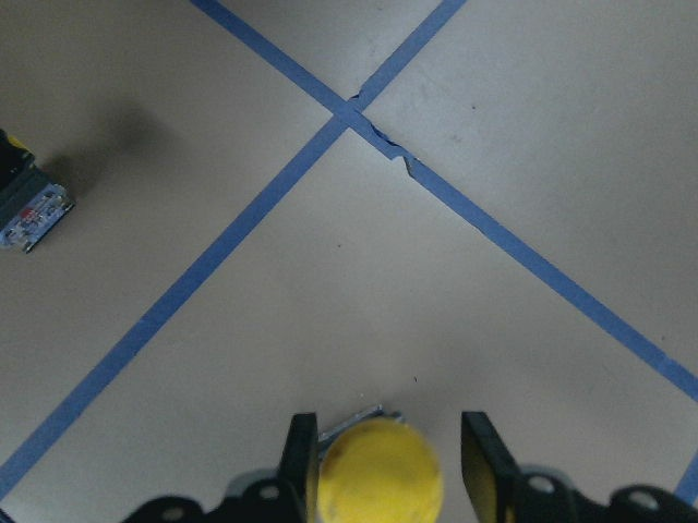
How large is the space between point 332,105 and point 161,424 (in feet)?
0.587

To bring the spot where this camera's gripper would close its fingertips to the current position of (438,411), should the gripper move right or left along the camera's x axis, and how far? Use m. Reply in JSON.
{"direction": "right", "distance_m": 0.029}

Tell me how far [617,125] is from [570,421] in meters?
0.162

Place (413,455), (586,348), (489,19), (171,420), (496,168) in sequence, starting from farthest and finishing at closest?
(489,19) > (496,168) > (586,348) > (171,420) > (413,455)

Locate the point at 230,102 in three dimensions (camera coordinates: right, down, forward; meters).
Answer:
(-0.064, -0.084, 0.267)

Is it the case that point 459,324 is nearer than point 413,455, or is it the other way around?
point 413,455

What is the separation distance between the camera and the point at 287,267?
0.248m

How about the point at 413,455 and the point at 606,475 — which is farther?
the point at 606,475

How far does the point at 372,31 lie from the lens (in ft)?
0.932

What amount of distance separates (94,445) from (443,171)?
0.211m

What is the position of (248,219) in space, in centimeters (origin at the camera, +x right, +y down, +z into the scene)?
(-5.1, -2.1, 25.2)

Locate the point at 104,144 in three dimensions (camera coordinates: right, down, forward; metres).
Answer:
(-0.125, -0.060, 0.257)

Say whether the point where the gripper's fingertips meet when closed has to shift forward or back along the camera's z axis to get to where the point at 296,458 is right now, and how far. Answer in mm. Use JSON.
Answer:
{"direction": "back", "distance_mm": 31}

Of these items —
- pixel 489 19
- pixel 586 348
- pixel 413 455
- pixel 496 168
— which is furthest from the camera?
pixel 489 19

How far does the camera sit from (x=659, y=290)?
0.258 m

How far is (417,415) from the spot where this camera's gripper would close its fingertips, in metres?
0.078

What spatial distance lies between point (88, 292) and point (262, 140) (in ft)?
0.369

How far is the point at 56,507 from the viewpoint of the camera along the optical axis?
0.216 m

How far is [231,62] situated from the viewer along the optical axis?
0.273 m

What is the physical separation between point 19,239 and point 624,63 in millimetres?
330

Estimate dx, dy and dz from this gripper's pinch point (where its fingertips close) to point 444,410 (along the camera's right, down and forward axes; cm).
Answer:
(3.2, 1.2, 7.6)

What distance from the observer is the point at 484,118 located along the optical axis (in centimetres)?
27.5

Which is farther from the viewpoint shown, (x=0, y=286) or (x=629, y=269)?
(x=629, y=269)

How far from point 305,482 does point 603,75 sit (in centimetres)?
27.6

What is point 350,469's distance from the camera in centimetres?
15.1

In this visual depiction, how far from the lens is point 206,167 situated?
0.258 metres

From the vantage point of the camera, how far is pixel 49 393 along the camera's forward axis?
22.7cm
